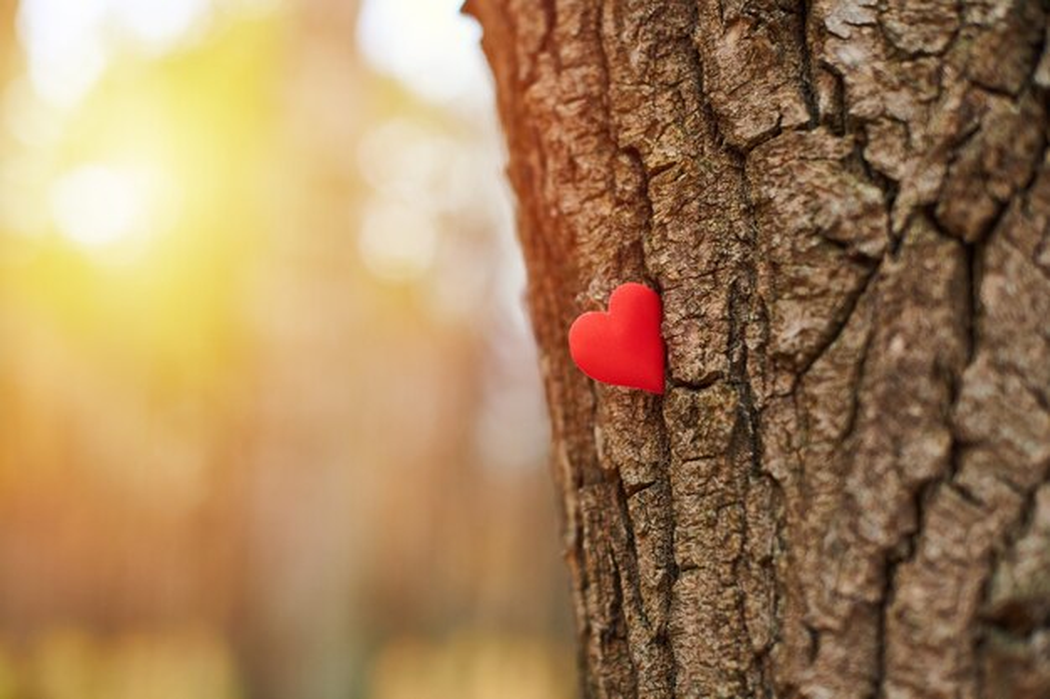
Checking: how far is the heart shape on bark from my camera right now? Answer in a sentence.
Along the camera's viewing axis, the heart shape on bark is 0.426m out.
Checking: how far is point (678,272) from my camera right now? Answer in a sentence.
Along the camera's viewing axis, point (678,272) is 0.433m out.
Checking: how far is point (851,96) from my camera right now? Answer in a sentence.
Along the camera's viewing axis, point (851,96) is 0.409m out.
Checking: how far is point (561,406) from my camera right now? Answer in a sentence.
Along the camera's viewing axis, point (561,406) is 0.485m out.
Checking: how far is point (592,205) from my camera right now? Answer in a sentence.
Along the camera's viewing axis, point (592,205) is 0.454m out.
